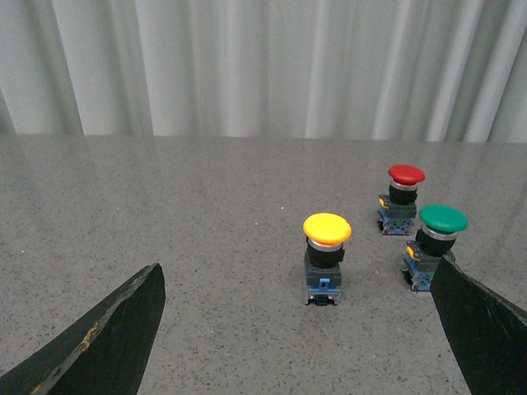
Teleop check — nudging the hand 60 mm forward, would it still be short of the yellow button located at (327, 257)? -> yes
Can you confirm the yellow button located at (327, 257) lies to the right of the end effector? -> yes
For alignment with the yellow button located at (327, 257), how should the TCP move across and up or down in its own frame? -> 41 mm right, then 104 mm down
